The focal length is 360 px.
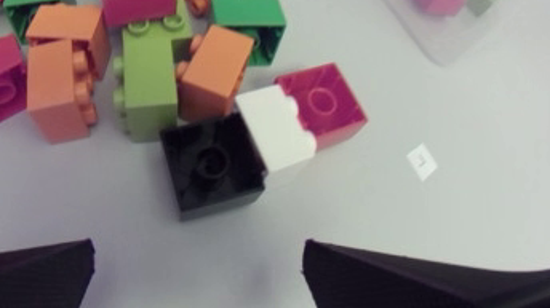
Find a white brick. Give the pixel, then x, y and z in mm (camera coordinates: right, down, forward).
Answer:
(275,126), at (0, -10, 132)

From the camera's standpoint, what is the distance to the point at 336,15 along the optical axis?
0.210m

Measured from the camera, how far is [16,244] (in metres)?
0.117

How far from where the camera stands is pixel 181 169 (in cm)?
12.8

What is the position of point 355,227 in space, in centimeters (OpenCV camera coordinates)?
(3.7, 3.3, 16.0)

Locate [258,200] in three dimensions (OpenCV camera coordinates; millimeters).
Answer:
(-7, 20, 153)

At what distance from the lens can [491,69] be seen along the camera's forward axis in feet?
0.781

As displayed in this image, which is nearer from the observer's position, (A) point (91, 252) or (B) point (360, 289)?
(B) point (360, 289)

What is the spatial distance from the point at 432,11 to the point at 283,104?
0.433 feet

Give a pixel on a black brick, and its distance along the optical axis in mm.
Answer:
[213, 166], 131 mm

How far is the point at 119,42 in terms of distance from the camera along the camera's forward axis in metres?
0.165

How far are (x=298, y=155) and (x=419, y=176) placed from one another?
8.5 cm

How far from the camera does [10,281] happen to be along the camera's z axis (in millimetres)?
52

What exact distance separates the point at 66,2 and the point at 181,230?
11.8cm

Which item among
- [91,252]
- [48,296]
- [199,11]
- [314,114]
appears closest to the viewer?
[48,296]

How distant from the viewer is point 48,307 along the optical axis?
66 mm

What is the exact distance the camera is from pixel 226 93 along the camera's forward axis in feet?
0.431

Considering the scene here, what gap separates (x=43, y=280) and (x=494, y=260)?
0.213 metres

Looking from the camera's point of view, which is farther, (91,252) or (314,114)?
(314,114)
